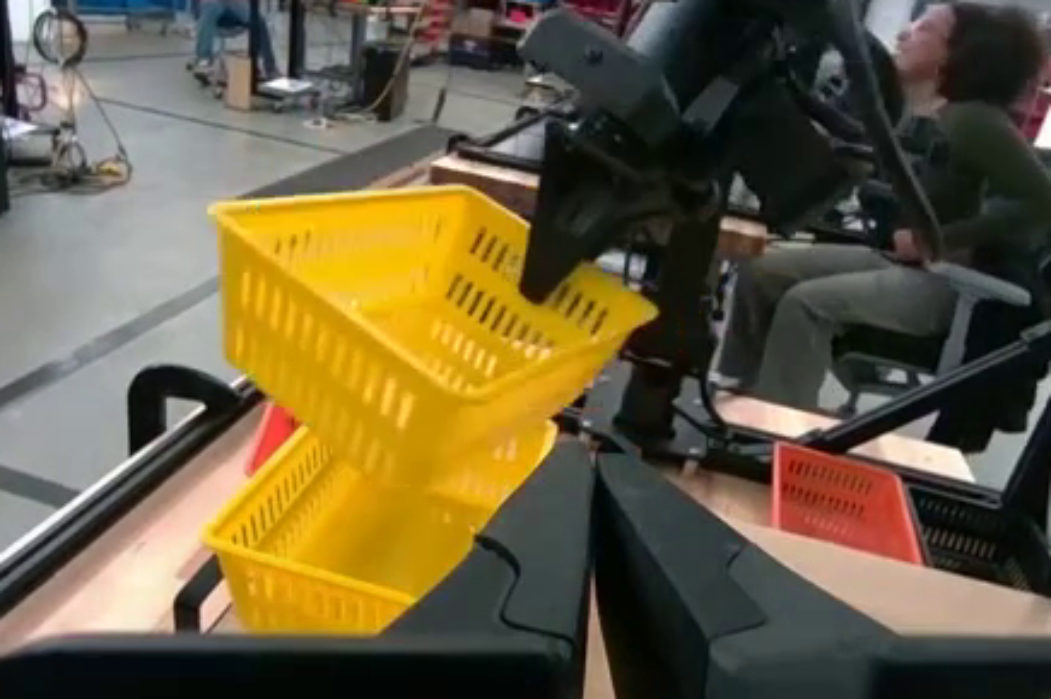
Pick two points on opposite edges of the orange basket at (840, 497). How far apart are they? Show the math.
Actual size ~ 12.3 cm
Opposite edges: (773, 482), (915, 520)
Apparent size = sqrt((915 - 773)**2 + (520 - 482)**2) = 147 px
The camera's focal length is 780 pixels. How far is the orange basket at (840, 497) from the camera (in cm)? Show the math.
Distance from the camera = focal length * actual size / apparent size = 780 * 12.3 / 147 = 65.3 cm
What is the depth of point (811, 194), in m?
0.33
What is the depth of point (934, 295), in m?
1.42
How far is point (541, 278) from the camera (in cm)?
37.4
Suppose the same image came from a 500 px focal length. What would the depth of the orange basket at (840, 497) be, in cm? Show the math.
Distance from the camera = focal length * actual size / apparent size = 500 * 12.3 / 147 = 41.8 cm
